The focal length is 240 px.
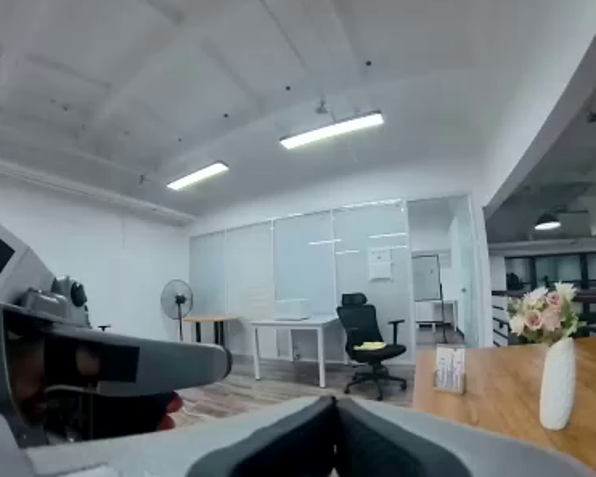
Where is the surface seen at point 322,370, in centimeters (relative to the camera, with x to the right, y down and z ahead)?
(24.5, 146.4, 244.3)

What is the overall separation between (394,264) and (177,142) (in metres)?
4.259

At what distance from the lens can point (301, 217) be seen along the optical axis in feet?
13.351

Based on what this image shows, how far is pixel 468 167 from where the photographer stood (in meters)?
3.029

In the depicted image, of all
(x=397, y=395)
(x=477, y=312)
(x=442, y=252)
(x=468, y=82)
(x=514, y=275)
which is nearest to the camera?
(x=397, y=395)

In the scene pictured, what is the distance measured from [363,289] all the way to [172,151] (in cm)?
430.4

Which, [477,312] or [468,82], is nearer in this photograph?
[468,82]

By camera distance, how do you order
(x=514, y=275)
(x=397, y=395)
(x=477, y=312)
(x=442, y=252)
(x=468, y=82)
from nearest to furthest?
1. (x=397, y=395)
2. (x=468, y=82)
3. (x=477, y=312)
4. (x=442, y=252)
5. (x=514, y=275)

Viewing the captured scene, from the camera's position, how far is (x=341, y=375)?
2.714 metres

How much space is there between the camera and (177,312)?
4.533 m

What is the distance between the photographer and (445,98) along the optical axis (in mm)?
2729

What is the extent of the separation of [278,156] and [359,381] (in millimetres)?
3569

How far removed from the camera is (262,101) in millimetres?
3444

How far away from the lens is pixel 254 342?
9.824 feet

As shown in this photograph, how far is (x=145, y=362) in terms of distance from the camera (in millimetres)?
107

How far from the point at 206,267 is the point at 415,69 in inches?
186.56

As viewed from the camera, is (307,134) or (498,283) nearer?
(307,134)

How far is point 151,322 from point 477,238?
571.6 cm

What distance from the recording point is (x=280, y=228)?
4195 millimetres

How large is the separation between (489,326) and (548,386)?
305.5cm

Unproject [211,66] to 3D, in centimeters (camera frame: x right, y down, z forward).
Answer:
(-114.5, -222.6, 285.9)

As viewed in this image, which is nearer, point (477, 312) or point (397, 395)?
point (397, 395)

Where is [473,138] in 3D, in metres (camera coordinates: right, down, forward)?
(2.499, -1.569, 2.989)
